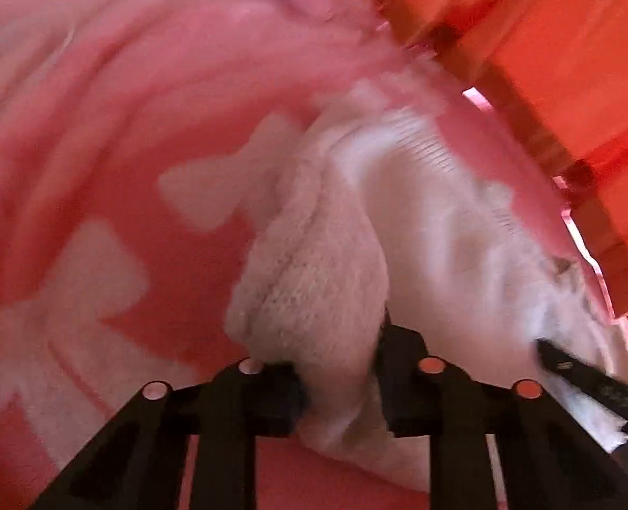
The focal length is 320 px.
> Distance of pixel (208, 219) from the lens, in centimetres? Number only.
16.0
> Measured from the camera, is pixel (148, 122) farther than pixel (475, 270)? Answer yes or no.
No.
> Which is further off, pixel (274, 59) or pixel (519, 416)?
pixel (274, 59)
